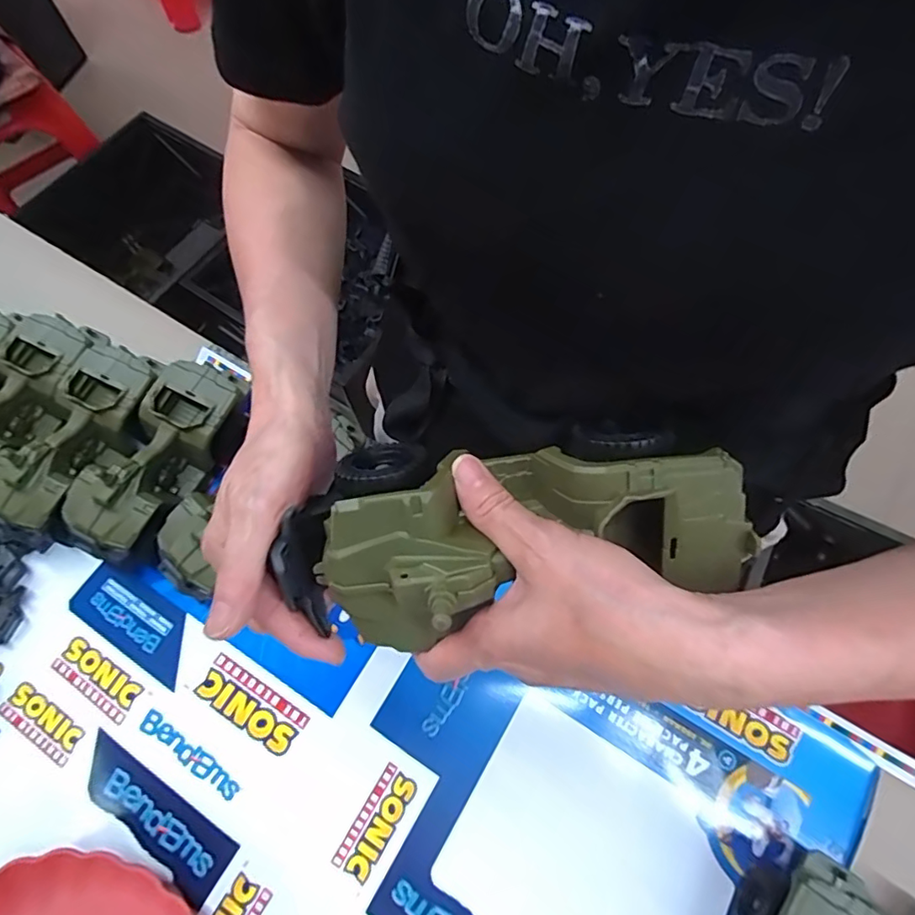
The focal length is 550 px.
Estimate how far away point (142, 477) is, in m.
0.461
